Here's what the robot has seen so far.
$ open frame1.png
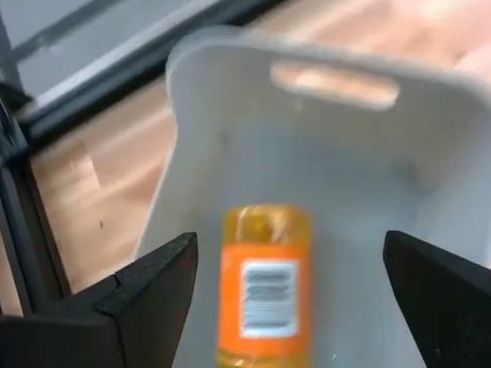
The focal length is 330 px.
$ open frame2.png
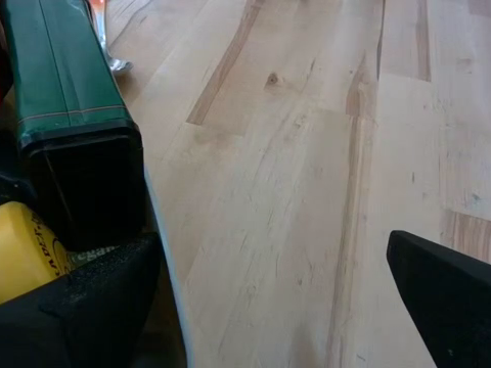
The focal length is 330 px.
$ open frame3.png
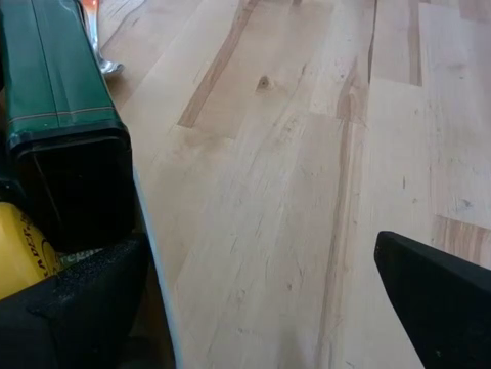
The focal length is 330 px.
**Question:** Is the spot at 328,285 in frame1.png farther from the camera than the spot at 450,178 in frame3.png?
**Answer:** nope

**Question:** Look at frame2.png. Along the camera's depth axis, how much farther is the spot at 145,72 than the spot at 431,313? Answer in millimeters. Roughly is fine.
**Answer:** 179 mm

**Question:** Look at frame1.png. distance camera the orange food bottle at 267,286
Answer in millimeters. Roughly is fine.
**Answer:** 142 mm

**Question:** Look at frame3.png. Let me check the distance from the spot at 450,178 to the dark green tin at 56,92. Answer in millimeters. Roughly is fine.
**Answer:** 234 mm

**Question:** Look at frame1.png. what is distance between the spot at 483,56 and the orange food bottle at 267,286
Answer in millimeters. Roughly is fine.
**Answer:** 189 mm

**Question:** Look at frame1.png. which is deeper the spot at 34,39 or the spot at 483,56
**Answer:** the spot at 34,39

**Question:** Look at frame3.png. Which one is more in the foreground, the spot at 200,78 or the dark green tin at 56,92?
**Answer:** the dark green tin at 56,92

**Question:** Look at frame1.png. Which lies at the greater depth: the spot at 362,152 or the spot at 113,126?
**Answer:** the spot at 113,126

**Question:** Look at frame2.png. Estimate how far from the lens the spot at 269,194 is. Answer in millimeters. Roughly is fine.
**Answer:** 210 mm

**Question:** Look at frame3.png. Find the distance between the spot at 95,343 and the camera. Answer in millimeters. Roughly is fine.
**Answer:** 74 mm

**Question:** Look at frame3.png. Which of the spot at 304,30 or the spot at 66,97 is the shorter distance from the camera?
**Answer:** the spot at 66,97

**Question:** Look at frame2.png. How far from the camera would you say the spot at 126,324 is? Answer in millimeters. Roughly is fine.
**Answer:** 83 mm

